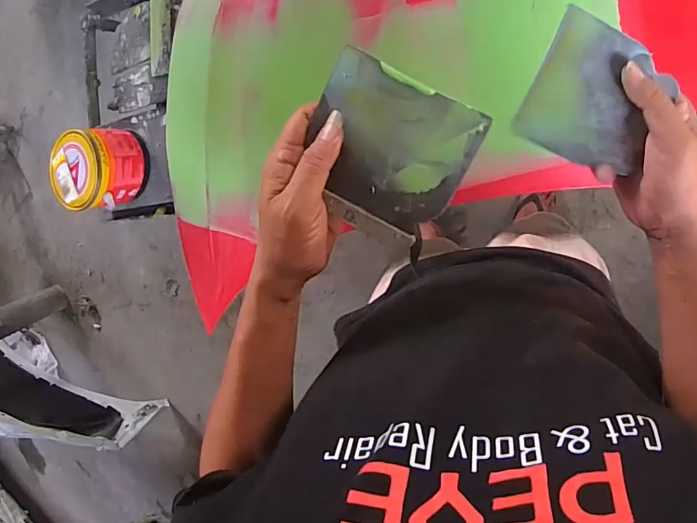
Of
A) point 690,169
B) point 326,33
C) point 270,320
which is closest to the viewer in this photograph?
point 690,169

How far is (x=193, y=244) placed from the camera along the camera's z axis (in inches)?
34.76

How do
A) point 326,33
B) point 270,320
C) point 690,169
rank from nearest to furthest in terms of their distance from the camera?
point 690,169, point 270,320, point 326,33

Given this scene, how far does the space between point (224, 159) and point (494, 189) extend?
1.470 ft

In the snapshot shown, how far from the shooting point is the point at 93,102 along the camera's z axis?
3.122ft

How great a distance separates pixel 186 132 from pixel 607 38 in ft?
2.324

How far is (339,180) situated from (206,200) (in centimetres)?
53.3

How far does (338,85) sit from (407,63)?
341 mm

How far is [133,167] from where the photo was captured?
33.44 inches

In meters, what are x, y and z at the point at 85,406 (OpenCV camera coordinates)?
(-1.080, 0.613, 1.677)

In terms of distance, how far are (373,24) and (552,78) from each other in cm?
40.4

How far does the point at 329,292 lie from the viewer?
5.180 feet

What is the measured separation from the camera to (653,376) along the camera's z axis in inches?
14.01

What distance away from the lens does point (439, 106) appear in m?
0.312

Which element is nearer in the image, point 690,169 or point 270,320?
point 690,169

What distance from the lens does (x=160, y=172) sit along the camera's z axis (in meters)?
0.928

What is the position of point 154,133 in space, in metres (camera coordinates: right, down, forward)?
(-0.402, -0.242, 0.899)

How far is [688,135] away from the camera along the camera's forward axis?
25.8 centimetres

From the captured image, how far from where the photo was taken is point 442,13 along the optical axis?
1.928ft

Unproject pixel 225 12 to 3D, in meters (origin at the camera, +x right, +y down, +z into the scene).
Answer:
(-0.213, -0.387, 0.682)

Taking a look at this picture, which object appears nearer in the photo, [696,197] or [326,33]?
[696,197]

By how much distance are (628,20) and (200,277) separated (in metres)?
0.850
